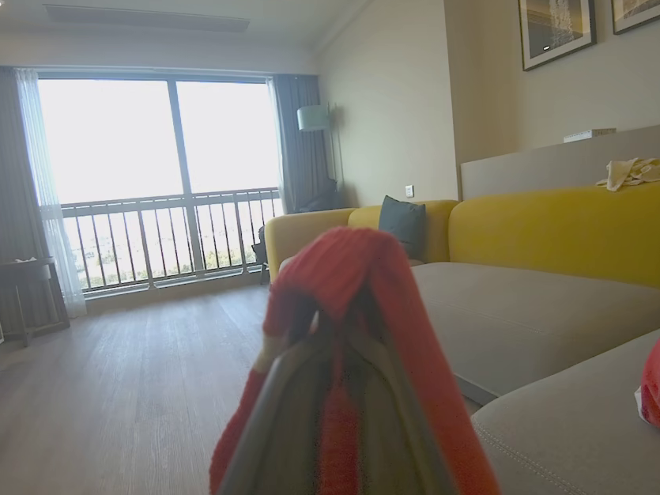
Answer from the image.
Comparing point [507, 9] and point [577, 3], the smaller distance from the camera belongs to point [577, 3].
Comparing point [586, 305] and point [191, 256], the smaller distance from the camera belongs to point [586, 305].
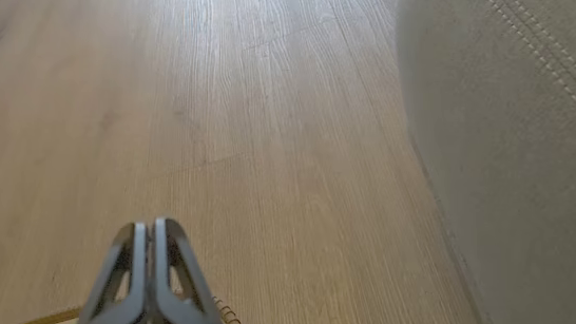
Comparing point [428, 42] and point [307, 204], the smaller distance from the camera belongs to point [428, 42].
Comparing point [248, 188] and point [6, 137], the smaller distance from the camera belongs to point [248, 188].
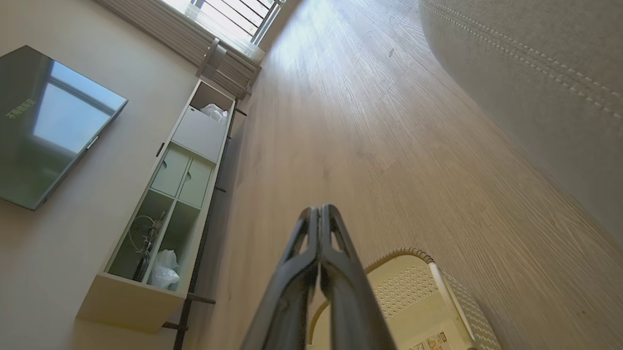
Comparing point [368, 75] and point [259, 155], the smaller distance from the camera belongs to point [368, 75].
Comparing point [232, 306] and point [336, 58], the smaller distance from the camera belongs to point [232, 306].
